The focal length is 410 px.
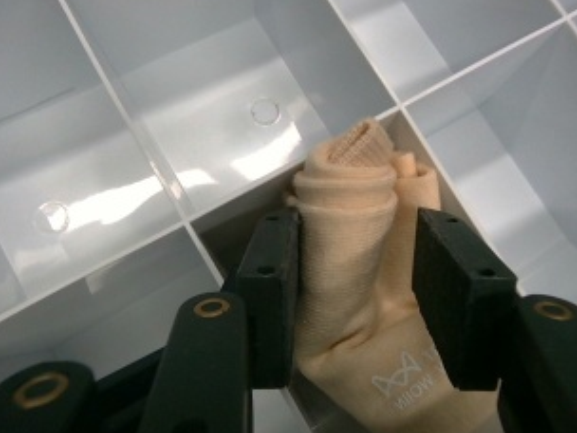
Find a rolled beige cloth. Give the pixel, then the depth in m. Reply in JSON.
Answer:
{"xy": [348, 209], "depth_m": 0.092}

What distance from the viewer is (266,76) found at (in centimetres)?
16.5

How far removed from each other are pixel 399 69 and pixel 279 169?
103 mm

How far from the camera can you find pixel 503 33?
5.38 inches

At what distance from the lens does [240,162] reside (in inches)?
6.18

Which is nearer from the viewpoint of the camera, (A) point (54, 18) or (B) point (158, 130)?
(A) point (54, 18)

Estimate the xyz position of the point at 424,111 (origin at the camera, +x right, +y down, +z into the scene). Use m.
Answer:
(0.041, -0.032, 0.122)

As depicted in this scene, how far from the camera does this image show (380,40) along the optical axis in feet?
0.563

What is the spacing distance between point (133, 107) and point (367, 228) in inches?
4.16

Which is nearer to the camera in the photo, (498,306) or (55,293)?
(498,306)

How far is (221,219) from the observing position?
107mm

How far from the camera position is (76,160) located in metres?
0.154

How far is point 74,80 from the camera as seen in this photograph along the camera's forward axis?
15.4 centimetres

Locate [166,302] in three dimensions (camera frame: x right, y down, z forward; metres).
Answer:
(-0.042, 0.030, 0.145)

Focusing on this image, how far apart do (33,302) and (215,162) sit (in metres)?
0.081

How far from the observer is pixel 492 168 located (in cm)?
16.1

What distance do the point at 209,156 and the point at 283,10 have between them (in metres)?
0.058
